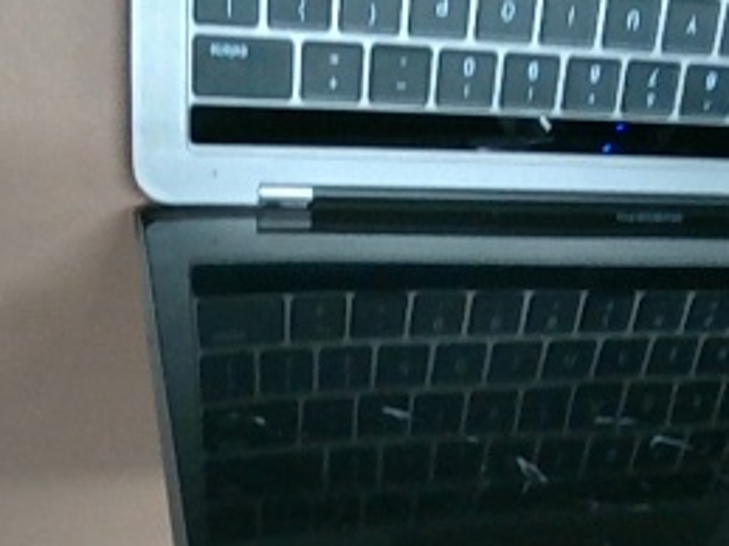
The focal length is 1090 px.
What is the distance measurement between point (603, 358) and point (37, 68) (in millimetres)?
160

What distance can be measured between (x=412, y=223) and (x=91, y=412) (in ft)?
0.35

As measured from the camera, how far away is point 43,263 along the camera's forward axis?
0.978 feet

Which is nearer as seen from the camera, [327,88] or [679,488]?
[679,488]

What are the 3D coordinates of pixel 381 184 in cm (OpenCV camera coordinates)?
(0.5, -2.4, 30.8)

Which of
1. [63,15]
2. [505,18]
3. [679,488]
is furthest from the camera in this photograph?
[505,18]

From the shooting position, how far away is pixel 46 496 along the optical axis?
1.045 ft

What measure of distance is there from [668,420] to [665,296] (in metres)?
0.06

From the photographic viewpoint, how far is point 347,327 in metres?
0.24

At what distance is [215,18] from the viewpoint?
28.4cm

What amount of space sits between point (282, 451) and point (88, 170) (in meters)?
0.13

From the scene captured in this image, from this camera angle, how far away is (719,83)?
1.062 feet

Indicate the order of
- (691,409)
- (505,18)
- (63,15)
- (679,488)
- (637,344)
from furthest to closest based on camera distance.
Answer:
(505,18) > (63,15) > (637,344) > (691,409) > (679,488)

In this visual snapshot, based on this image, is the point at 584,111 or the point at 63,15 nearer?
the point at 63,15

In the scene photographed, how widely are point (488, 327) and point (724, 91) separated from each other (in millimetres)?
129

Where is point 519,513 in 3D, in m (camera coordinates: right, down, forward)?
(0.026, 0.040, 0.180)

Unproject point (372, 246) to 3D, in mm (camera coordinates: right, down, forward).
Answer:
(2, -7, 286)

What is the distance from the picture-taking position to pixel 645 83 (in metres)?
0.32

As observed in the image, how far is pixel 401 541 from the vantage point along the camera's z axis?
17.1 centimetres

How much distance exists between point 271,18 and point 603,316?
0.376 ft

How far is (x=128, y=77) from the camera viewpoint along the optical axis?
289 mm

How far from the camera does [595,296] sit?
10.53 inches
